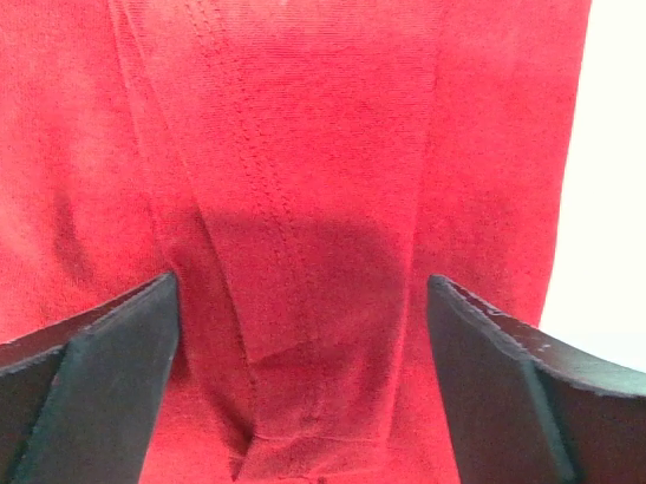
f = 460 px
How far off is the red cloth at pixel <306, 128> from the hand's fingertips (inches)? 1.9 inches
